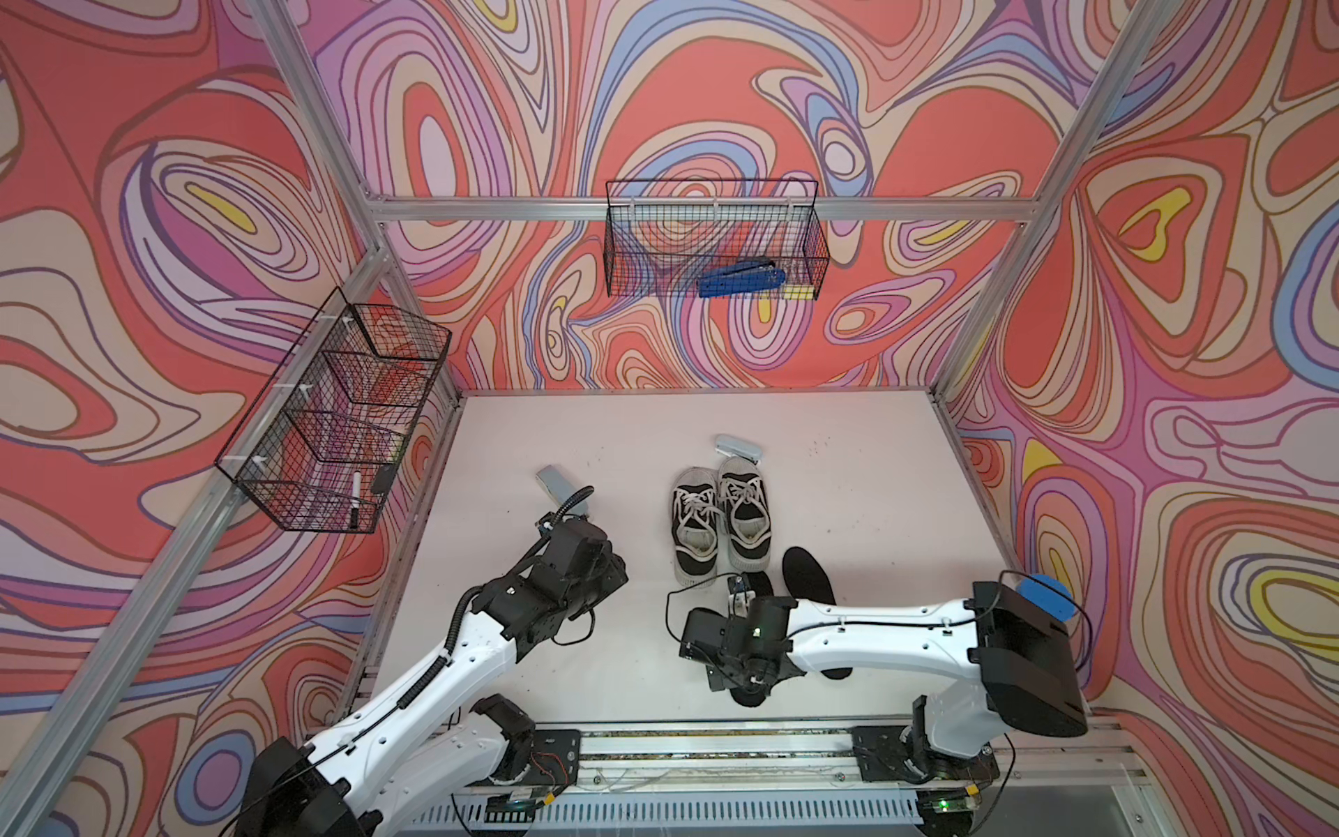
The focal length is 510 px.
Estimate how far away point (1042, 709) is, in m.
0.413
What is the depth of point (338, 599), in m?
0.856
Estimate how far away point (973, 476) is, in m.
1.128
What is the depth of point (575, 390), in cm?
125.7
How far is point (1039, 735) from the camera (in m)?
0.455
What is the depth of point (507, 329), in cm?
113.1
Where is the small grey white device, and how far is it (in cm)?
(747, 450), 106.2 cm
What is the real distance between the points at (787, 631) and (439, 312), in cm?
95.2
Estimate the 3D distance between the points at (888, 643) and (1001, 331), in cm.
84.1
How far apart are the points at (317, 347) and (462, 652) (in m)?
0.536
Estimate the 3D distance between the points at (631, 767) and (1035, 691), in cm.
55.6
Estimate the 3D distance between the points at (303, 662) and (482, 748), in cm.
38.0
